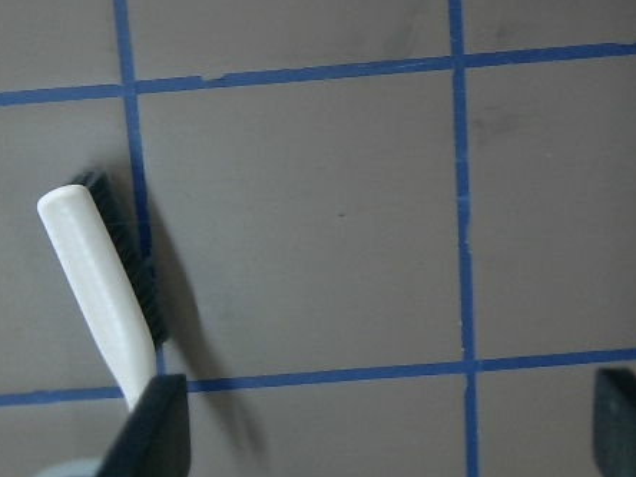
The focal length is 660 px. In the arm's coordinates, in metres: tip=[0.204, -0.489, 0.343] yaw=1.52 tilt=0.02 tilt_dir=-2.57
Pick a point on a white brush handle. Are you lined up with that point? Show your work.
White brush handle: at (69, 214)
Spot straight below the gripper: (361, 187)
Error right in the image ≈ -0.198 m
Error up in the image ≈ -0.008 m
Image right, in the arm's axes = (cos(yaw), sin(yaw)) = (cos(1.52), sin(1.52)) = (0.051, 0.999)
Image up, in the arm's axes = (-sin(yaw), cos(yaw)) = (-0.999, 0.051)
Move = error right * image right + error up * image up = -0.198 * (0.051, 0.999) + (-0.008) * (-0.999, 0.051) = (-0.002, -0.198) m
Goal = tip + move = (0.204, -0.489) + (-0.002, -0.198) = (0.202, -0.687) m
Distance to move = sqrt((-0.002)^2 + (-0.198)^2) = 0.198 m
Lined up (within 0.02 m)? 0.198 >= 0.02, so no
